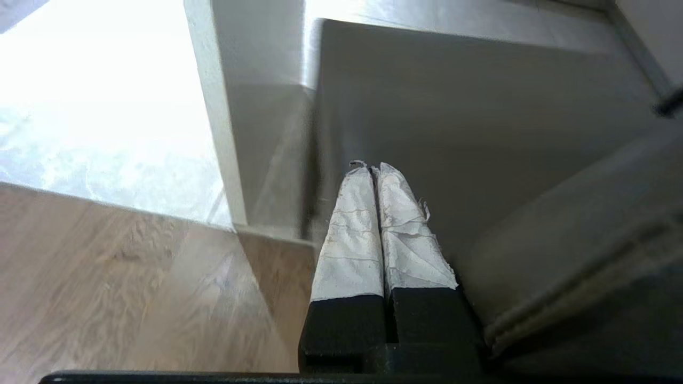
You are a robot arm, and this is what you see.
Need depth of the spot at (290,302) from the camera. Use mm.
796 millimeters.
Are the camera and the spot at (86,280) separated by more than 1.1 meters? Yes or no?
No.
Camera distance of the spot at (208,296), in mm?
774 millimeters.
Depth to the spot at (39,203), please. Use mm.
829 millimeters.
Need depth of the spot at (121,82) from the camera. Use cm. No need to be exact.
109 centimeters.
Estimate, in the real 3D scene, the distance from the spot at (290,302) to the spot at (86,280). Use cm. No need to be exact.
44 centimeters.
